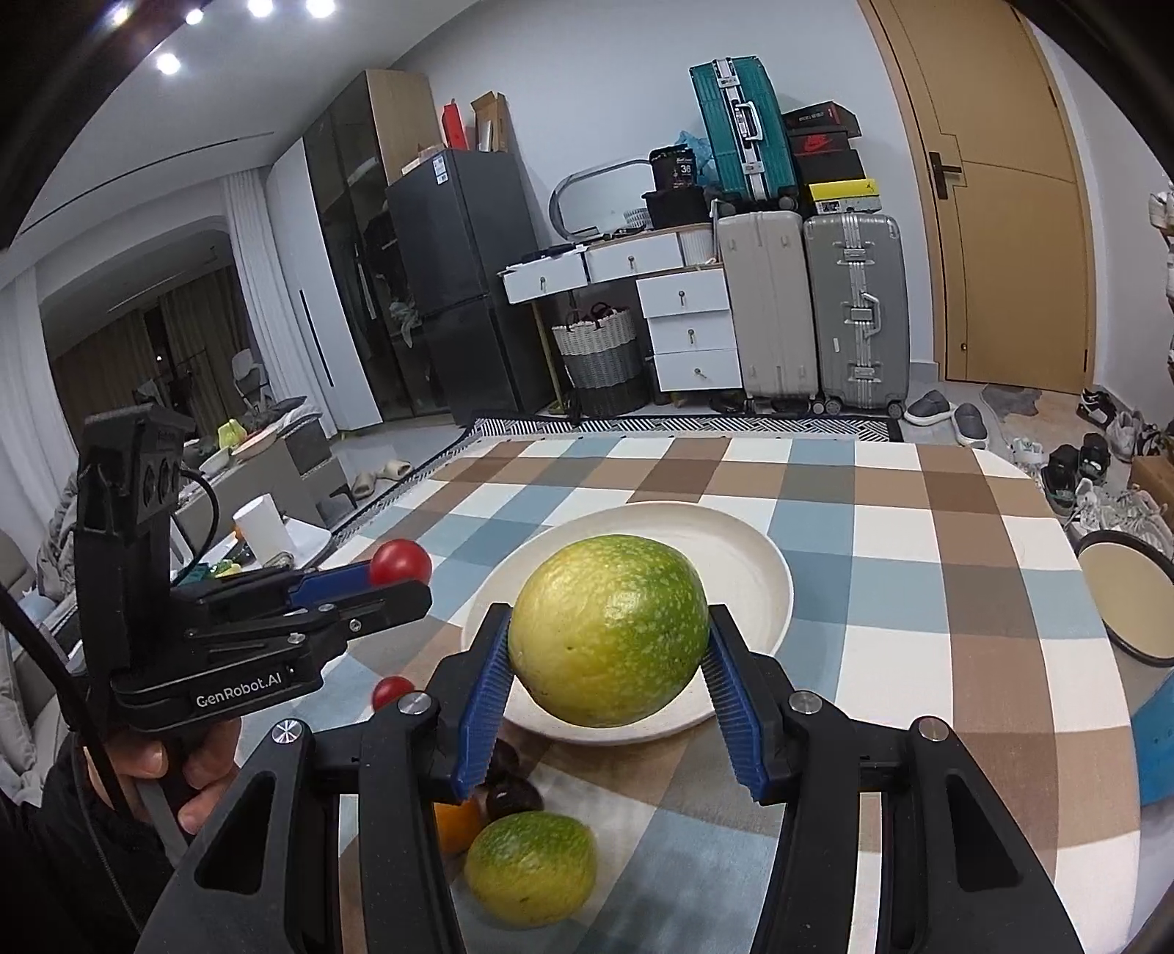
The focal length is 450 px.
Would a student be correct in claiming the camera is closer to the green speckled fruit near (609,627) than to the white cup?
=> Yes.
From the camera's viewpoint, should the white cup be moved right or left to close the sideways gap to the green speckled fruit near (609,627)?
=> Right.
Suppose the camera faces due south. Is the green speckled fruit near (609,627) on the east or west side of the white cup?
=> West.
